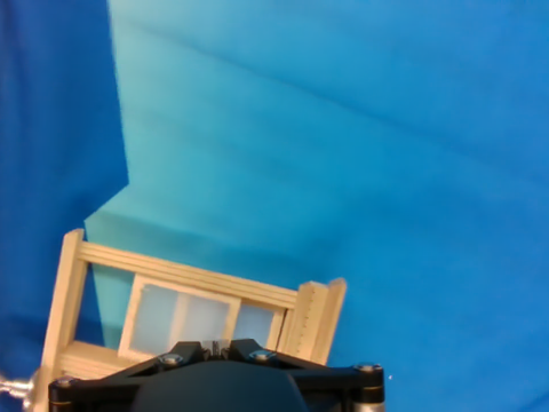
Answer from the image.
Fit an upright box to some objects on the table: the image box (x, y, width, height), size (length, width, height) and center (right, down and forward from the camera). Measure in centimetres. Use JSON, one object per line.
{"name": "wooden frame with windows", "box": [38, 229, 309, 159], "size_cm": [14.1, 7.6, 3.0], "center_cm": [-4.3, 6.0, 26.5]}

